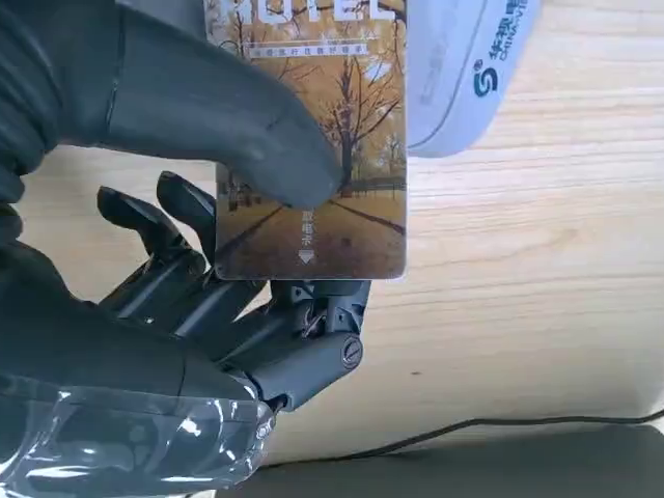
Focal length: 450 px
How far does the camera sit from the autumn-tree-printed hotel key card near <366, 156>? (Unit: inches) Answer: About 5 inches
How far does the camera sit from the point at <144, 175>? (Unit: inches) Answer: About 8 inches
How far does the camera sit from the point at <321, 23>? (Unit: inches) Answer: About 5 inches
How far does the camera sit from the point at <279, 270>? (Unit: inches) Answer: About 5 inches
